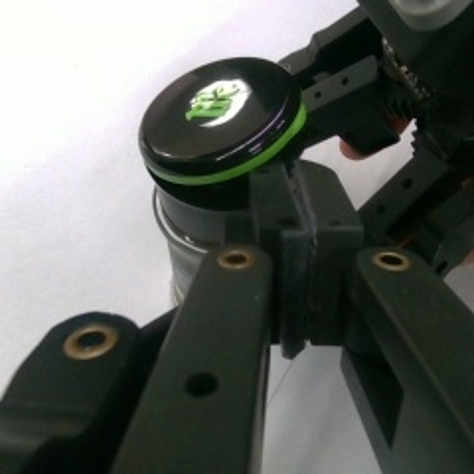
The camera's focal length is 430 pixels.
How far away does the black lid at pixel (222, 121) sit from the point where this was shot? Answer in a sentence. The black lid at pixel (222, 121) has a depth from the camera of 10.3cm.
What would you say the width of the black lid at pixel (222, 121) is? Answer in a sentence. Side to side, the width of the black lid at pixel (222, 121) is about 4.1cm.
